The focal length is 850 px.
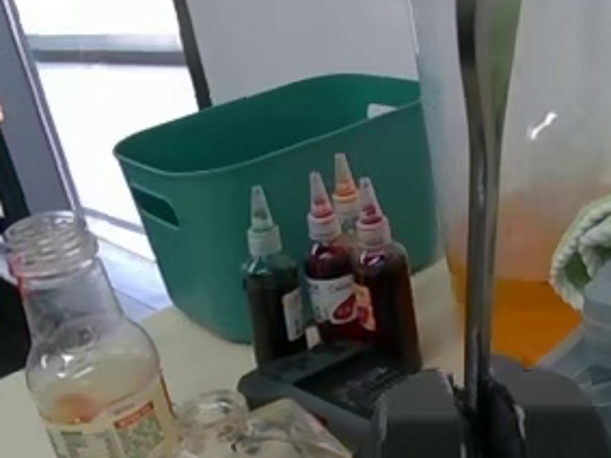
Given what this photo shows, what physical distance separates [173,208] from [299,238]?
0.094m

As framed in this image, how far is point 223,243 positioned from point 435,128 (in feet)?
0.585

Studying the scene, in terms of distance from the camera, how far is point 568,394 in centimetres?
7.7

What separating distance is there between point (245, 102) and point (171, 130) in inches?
3.08

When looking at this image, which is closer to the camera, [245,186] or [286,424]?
[286,424]

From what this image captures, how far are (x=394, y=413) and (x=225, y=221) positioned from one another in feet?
1.788

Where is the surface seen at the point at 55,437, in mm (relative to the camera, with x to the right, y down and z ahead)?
(-120, 100, 411)

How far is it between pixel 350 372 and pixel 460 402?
47.0 cm

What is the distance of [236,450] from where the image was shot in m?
0.324

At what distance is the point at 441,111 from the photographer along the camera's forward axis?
532mm

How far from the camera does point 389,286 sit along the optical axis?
1.843ft

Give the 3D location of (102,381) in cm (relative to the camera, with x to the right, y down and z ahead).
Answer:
(-9.4, 7.1, 40.1)

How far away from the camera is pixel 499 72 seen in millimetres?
83

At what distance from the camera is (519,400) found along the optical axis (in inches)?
3.02

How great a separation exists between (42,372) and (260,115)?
0.435m

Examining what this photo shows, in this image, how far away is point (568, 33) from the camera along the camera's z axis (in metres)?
0.456

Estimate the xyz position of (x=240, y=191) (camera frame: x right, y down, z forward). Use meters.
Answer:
(-0.044, -0.026, 0.611)

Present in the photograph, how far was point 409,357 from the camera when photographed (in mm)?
579

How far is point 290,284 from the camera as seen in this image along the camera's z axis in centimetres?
57.6
